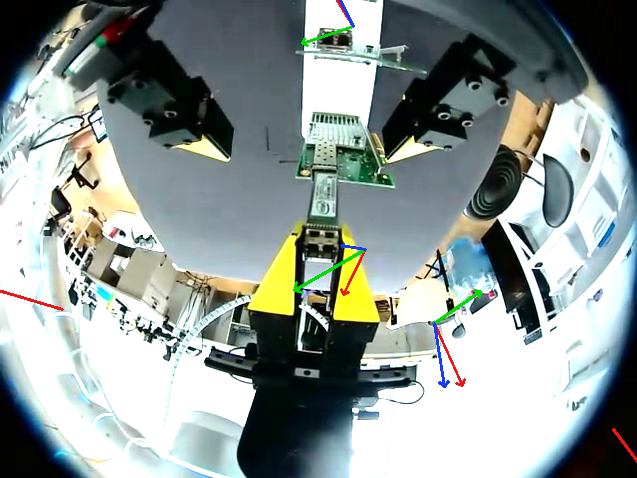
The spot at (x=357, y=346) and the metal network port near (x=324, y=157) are 0.13 meters apart.
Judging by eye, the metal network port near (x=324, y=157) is 0.14 meters from the camera.
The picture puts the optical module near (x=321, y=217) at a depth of 0.11 meters.
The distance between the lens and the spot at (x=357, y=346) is 0.12 meters.
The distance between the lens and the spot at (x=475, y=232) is 1.36 meters.
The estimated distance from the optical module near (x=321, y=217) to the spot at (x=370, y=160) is 0.07 meters.
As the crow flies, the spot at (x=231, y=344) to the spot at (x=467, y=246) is 2.73 meters.
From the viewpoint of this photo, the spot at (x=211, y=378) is 2.08 meters away.
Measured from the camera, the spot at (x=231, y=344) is 2.22 meters away.
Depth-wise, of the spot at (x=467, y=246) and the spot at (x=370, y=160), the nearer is the spot at (x=370, y=160).
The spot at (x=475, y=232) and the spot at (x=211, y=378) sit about 3.40 meters from each other.
